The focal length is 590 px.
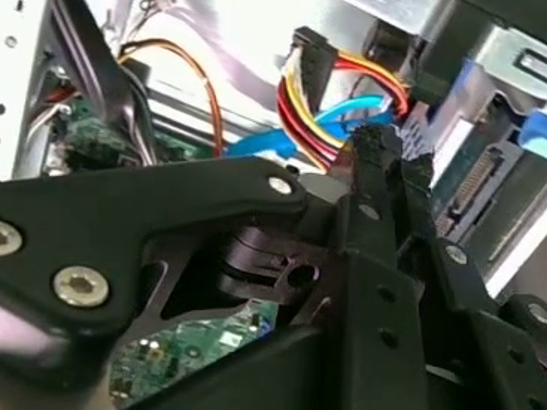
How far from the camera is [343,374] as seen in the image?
0.071 m

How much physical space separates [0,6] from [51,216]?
0.095m

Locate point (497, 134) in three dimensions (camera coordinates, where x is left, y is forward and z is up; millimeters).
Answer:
(-66, 169, 21)

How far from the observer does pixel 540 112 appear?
15.8cm

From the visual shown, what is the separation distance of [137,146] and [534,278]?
0.193 metres

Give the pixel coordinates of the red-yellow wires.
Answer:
[295, 114]

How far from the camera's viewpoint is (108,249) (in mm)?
79

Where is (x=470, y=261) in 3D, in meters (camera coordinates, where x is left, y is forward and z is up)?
(-0.043, 0.126, -0.012)

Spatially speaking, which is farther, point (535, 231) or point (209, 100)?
point (209, 100)

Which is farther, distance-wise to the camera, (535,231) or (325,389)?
(535,231)

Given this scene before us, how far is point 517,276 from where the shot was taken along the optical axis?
0.289m

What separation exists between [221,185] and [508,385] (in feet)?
0.185

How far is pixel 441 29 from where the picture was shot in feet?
0.448

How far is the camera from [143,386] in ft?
1.455

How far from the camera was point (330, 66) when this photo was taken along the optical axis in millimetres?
191

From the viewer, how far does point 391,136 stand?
0.523 ft

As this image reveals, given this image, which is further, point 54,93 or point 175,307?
point 54,93

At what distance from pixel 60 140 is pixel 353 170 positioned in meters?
0.240
